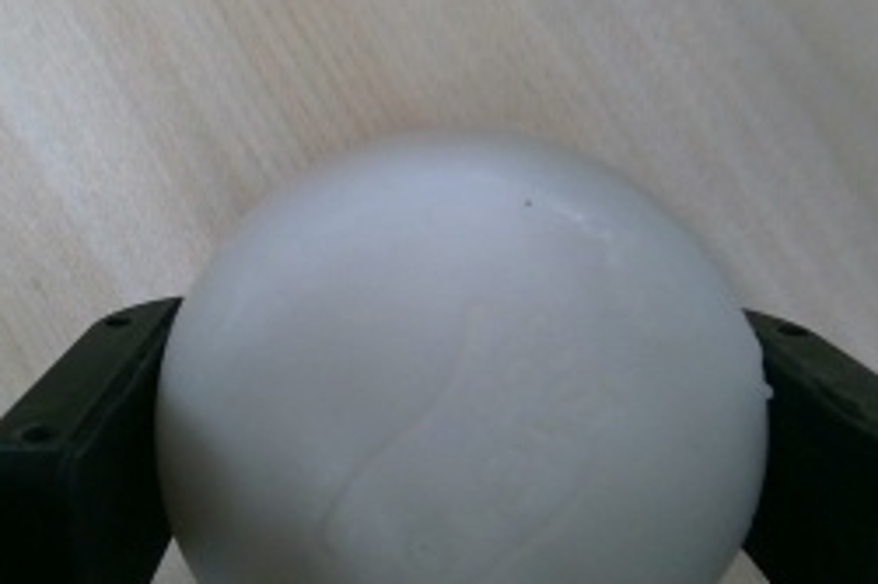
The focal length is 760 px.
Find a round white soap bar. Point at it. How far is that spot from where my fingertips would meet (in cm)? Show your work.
Where the fingertips would meet: pixel (426, 334), depth: about 11.2 cm
Round white soap bar: pixel (463, 407), depth: about 7.0 cm
Ahead = object depth - fingertip depth = 7.0 - 11.2 = -4.2 cm
Right of the fingertips: about 0.0 cm
Down from the fingertips: about 0.4 cm
Total distance = sqrt(ahead^2 + right^2 + down^2) = sqrt((-4.2)^2 + 0.0^2 + 0.4^2) = 4.2 cm
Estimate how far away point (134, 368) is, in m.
0.08
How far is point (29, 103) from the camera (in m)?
0.13
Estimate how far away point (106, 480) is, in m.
0.07
